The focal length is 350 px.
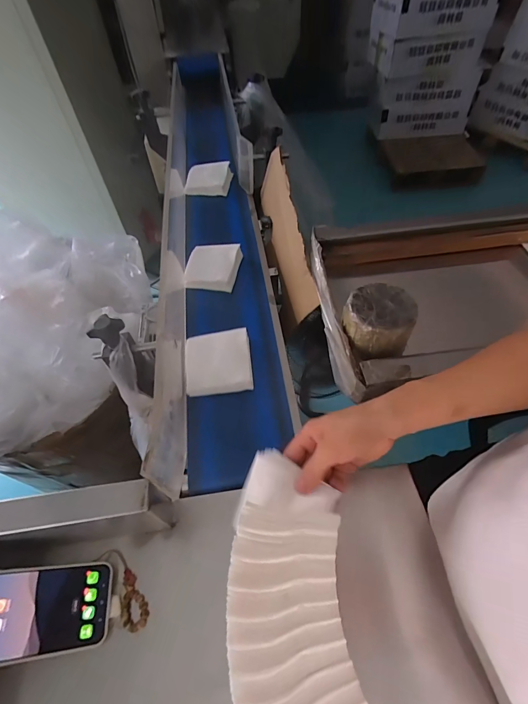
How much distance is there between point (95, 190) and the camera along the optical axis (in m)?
1.523

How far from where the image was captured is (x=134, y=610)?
37.7cm

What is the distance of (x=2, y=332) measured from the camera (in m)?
0.678

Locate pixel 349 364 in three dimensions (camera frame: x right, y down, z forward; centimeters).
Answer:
(11.0, 1.7, 45.2)

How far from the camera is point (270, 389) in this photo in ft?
1.713

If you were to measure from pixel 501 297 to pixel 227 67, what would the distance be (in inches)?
42.87

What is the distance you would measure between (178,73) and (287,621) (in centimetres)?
135.6

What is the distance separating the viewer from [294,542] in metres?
0.327

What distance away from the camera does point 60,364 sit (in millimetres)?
714

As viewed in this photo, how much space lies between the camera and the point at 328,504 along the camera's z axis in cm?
36.6

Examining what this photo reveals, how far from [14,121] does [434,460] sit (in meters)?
1.733

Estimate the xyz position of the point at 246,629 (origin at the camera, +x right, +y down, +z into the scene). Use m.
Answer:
(-0.014, 0.228, 0.290)

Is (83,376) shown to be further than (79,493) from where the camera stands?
Yes

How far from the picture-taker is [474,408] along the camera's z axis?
368 mm

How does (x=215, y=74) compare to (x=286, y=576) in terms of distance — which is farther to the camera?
(x=215, y=74)

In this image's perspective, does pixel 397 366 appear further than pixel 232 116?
No

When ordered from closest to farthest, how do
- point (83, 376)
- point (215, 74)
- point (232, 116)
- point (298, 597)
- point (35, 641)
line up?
point (298, 597)
point (35, 641)
point (83, 376)
point (232, 116)
point (215, 74)

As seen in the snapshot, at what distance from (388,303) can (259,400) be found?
22.1cm

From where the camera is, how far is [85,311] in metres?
0.773

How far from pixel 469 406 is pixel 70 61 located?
161.8 cm

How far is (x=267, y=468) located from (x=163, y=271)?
16.01 inches

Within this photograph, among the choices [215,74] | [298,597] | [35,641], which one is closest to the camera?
[298,597]

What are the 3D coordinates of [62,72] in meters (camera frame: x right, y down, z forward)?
(-0.692, -0.957, 1.210)
